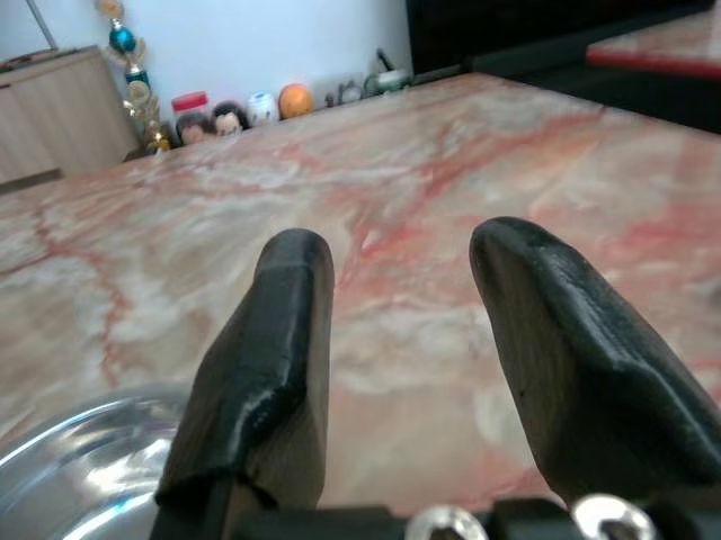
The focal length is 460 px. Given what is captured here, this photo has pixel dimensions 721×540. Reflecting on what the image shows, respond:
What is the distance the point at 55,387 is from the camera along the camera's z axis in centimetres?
30.0

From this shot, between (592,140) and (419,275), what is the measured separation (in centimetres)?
28.8

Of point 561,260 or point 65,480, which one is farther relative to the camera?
point 65,480

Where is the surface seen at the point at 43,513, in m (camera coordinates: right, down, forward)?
(-0.132, 0.104, 0.189)

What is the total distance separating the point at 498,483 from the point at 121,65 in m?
1.467

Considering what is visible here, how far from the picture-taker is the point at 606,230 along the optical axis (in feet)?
1.081

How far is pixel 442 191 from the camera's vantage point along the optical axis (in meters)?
0.437

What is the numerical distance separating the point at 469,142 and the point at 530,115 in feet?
0.354

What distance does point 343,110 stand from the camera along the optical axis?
31.41 inches

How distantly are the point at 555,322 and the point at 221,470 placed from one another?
0.050m

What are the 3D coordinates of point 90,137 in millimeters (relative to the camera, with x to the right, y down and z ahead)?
(-597, -286, 1000)

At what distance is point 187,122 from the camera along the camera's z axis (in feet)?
4.134

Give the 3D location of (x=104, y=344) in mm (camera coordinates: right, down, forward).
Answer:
(-188, 58, 331)

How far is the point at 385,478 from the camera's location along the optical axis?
19.8 centimetres

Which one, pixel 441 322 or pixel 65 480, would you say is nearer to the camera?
pixel 65 480

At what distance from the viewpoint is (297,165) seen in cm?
58.6

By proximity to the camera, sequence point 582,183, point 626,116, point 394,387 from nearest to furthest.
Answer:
1. point 394,387
2. point 582,183
3. point 626,116

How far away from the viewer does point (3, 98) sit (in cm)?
78.3

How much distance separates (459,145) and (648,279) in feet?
1.000

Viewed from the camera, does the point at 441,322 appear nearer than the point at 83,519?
No

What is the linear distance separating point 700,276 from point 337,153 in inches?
17.01

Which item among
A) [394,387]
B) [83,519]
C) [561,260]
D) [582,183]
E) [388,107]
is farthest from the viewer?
[388,107]

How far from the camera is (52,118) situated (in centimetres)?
86.2
